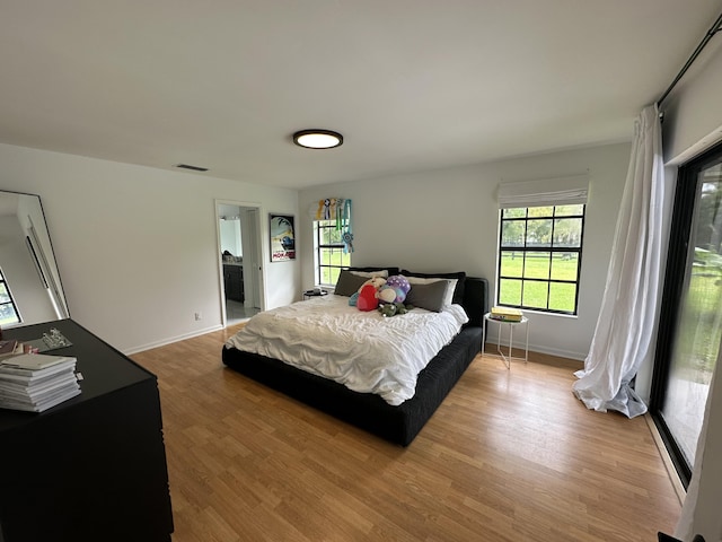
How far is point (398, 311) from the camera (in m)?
3.133
